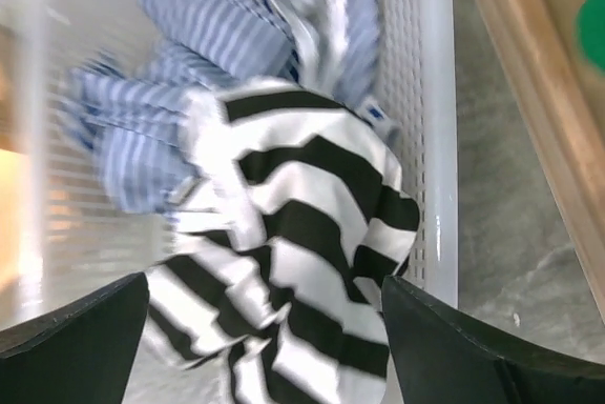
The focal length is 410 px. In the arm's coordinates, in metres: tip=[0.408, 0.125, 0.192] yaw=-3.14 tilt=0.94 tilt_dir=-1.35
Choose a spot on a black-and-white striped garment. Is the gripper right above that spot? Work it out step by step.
Black-and-white striped garment: pixel (297, 220)
Spot straight below the gripper: (288, 277)
Gap right in the picture ≈ 0.003 m
Gap up in the picture ≈ 0.026 m
Picture right, in the arm's axes = (cos(yaw), sin(yaw)) = (cos(-3.14), sin(-3.14)) = (-1.000, -0.002)
Picture up, in the arm's axes = (-sin(yaw), cos(yaw)) = (0.002, -1.000)
Move = gap right × picture right + gap up × picture up = 0.003 × (-1.000, -0.002) + 0.026 × (0.002, -1.000) = (-0.003, -0.026) m
Target = tip + move = (0.408, 0.125) + (-0.003, -0.026) = (0.405, 0.099) m
Length of the move = √((-0.003)² + (-0.026)²) = 0.026 m
Lined up (within 0.02 m)? 0.026 ≥ 0.02, so no
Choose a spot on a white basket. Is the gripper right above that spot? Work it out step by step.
White basket: pixel (81, 245)
Spot straight below the gripper: (288, 277)
Gap right in the picture ≈ -0.172 m
Gap up in the picture ≈ 0.014 m
Picture right, in the arm's axes = (cos(yaw), sin(yaw)) = (cos(-3.14), sin(-3.14)) = (-1.000, -0.002)
Picture up, in the arm's axes = (-sin(yaw), cos(yaw)) = (0.002, -1.000)
Move = gap right × picture right + gap up × picture up = -0.172 × (-1.000, -0.002) + 0.014 × (0.002, -1.000) = (0.172, -0.014) m
Target = tip + move = (0.408, 0.125) + (0.172, -0.014) = (0.580, 0.111) m
Length of the move = √(0.172² + (-0.014)²) = 0.173 m
Lined up (within 0.02 m)? 0.173 ≥ 0.02, so no
